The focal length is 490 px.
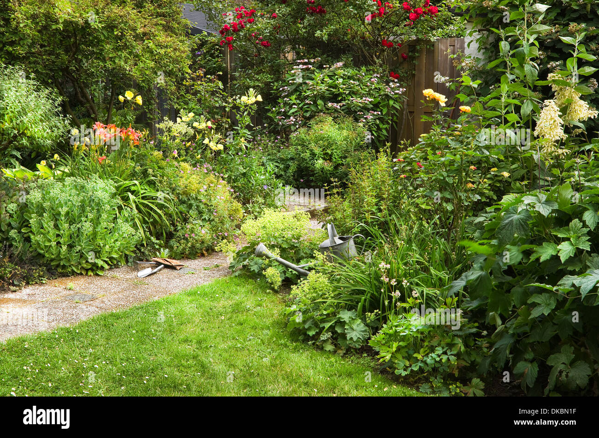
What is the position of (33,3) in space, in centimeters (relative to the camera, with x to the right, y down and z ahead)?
(-318, -257, 587)

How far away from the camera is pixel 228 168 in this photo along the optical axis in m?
6.69

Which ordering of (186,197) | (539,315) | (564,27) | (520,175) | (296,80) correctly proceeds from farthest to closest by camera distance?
(296,80)
(186,197)
(564,27)
(520,175)
(539,315)

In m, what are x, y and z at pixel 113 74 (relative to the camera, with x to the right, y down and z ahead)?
(-2.84, -2.21, 7.50)

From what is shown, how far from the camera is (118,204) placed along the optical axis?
4.97m

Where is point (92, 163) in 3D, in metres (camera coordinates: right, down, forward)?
(-2.23, -0.59, 5.28)

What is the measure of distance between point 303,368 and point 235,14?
8774 mm

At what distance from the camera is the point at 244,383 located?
2.89m

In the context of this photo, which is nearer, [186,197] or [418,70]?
[186,197]

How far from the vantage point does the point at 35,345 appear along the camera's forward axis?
3195 millimetres

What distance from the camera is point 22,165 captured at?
6.43 metres

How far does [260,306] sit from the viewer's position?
407 cm

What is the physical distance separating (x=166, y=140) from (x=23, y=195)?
198cm

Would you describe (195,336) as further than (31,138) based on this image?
No

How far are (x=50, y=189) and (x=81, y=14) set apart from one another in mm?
2649

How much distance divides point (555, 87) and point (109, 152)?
473 centimetres

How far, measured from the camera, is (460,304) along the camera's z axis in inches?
122

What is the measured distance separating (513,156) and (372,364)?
170 cm

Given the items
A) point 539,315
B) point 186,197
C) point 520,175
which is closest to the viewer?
point 539,315

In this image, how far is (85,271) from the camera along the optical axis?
4633 millimetres

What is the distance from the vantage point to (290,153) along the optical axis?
8133 mm

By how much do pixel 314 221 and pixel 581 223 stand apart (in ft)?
14.4

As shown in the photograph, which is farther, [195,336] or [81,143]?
[81,143]
